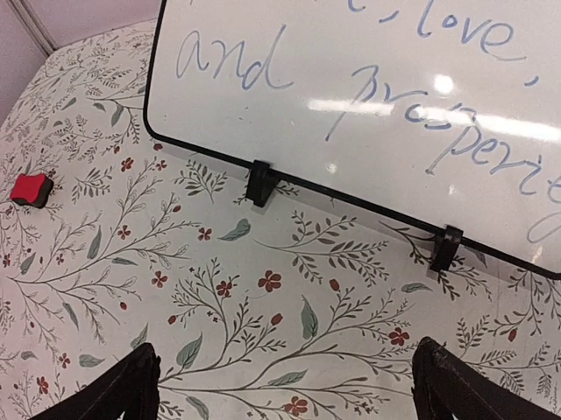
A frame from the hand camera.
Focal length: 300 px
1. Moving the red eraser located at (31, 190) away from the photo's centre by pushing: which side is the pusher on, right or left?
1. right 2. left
1
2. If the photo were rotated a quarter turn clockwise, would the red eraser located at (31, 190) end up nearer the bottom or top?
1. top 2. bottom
1
